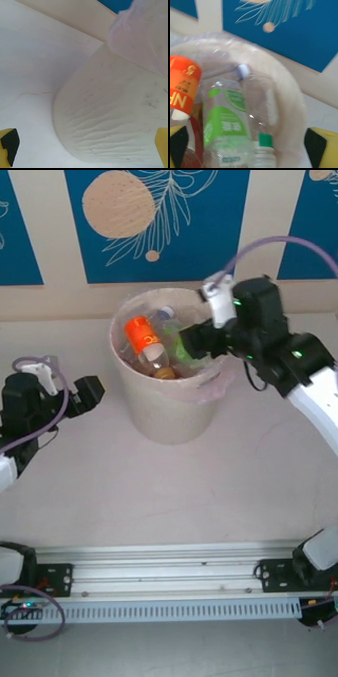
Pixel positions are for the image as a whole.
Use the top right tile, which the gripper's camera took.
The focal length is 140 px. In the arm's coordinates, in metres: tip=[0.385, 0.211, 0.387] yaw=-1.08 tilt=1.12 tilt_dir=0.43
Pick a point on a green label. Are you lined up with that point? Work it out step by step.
Green label: at (222, 120)
Spot straight below the gripper: (237, 157)
Offset right in the picture ≈ -0.022 m
Offset up in the picture ≈ 0.040 m
Picture right, in the arm's axes = (cos(yaw), sin(yaw)) = (cos(-1.08), sin(-1.08)) = (0.471, -0.882)
Picture up, in the arm's axes = (-sin(yaw), cos(yaw)) = (0.882, 0.471)
Move = offset right · picture right + offset up · picture up = -0.022 · (0.471, -0.882) + 0.040 · (0.882, 0.471) = (0.025, 0.038) m
Goal = tip + move = (0.385, 0.211) + (0.025, 0.038) = (0.410, 0.249) m
Length of the move = √(0.025² + 0.038²) = 0.045 m
Lined up (within 0.02 m)? 0.045 ≥ 0.02, so no
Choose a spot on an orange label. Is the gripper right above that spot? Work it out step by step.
Orange label: at (173, 85)
Spot straight below the gripper: (237, 157)
Offset right in the picture ≈ -0.088 m
Offset up in the picture ≈ 0.075 m
Picture right, in the arm's axes = (cos(yaw), sin(yaw)) = (cos(-1.08), sin(-1.08)) = (0.471, -0.882)
Picture up, in the arm's axes = (-sin(yaw), cos(yaw)) = (0.882, 0.471)
Move = offset right · picture right + offset up · picture up = -0.088 · (0.471, -0.882) + 0.075 · (0.882, 0.471) = (0.025, 0.113) m
Goal = tip + move = (0.385, 0.211) + (0.025, 0.113) = (0.410, 0.324) m
Length of the move = √(0.025² + 0.113²) = 0.116 m
Lined up (within 0.02 m)? 0.116 ≥ 0.02, so no
